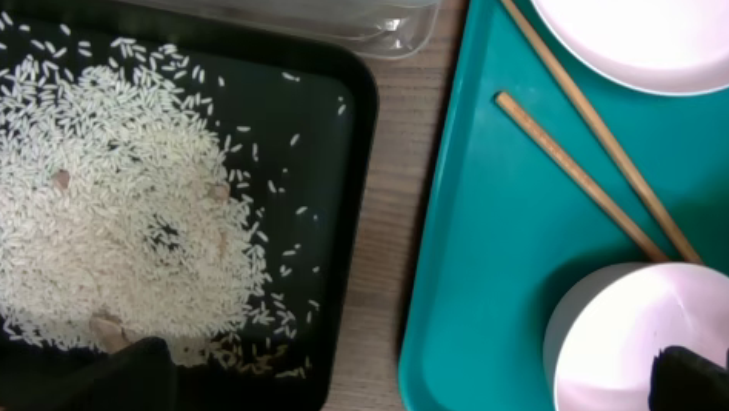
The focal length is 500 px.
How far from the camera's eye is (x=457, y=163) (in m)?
0.27

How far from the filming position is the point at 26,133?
26.7 cm

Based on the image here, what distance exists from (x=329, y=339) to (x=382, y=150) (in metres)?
0.11

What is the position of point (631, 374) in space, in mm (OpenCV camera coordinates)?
(160, 102, 286)

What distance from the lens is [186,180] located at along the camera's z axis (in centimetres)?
27.1

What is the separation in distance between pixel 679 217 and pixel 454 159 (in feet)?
0.47

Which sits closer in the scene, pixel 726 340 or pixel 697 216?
pixel 726 340

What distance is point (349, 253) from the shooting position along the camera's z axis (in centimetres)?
26.7

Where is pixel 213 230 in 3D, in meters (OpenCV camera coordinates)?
(-0.079, 0.013, 0.275)

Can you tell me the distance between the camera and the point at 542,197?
27.8 cm

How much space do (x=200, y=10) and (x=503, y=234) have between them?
199mm

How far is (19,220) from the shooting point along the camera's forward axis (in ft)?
0.89

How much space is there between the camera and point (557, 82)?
0.27m

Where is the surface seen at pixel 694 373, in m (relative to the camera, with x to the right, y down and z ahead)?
(0.055, 0.028, 0.078)

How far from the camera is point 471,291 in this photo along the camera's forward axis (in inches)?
11.19

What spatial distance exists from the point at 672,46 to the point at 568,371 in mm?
197

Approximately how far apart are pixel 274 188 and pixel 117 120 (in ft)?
0.28

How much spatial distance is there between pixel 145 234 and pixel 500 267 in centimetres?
19.3

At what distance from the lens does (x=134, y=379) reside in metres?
0.09
